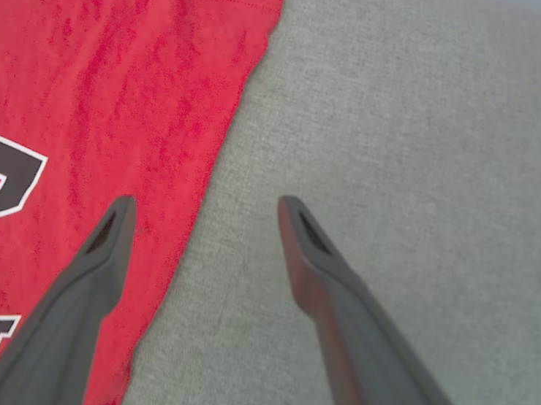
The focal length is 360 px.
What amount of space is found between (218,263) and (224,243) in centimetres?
1.1

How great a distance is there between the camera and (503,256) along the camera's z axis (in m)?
0.22

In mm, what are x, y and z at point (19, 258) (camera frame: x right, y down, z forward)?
(-132, 31, 167)

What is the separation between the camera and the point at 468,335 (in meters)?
0.21

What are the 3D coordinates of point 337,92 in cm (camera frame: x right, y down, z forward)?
(3.8, -6.5, 21.6)

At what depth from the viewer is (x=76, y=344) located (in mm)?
61

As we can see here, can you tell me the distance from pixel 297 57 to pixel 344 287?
17.0 cm

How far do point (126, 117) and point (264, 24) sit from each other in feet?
0.33

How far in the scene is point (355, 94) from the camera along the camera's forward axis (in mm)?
218

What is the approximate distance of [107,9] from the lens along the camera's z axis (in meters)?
0.20

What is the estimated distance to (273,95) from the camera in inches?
8.20

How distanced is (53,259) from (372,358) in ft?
0.54

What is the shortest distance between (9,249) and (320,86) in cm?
19.7

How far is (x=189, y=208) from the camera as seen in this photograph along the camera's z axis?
0.19 meters

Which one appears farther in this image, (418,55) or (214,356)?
(418,55)

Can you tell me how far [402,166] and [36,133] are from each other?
0.21 meters

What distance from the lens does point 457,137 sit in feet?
0.74

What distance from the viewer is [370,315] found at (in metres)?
0.08

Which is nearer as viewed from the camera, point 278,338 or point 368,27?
point 278,338

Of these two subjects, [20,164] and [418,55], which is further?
[418,55]

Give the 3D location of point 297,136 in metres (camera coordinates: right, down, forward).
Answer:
(0.014, -0.038, 0.206)
